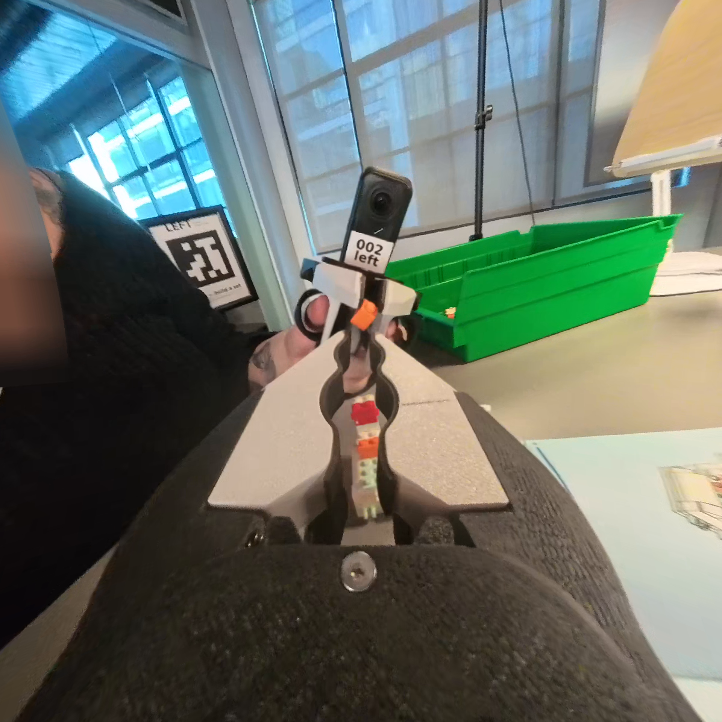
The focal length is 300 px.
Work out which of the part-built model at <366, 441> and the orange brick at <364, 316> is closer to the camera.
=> The nearer one is the orange brick.
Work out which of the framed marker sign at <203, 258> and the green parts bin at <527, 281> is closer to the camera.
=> The nearer one is the green parts bin.
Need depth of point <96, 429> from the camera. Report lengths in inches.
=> 9 in, roughly.
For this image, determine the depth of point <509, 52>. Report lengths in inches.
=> The camera is 83 in from point <509, 52>.
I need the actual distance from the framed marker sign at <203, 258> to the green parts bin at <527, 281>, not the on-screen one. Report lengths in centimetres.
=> Straight line: 95 cm.
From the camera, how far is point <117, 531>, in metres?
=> Point <117, 531> sits about 0.23 m away.
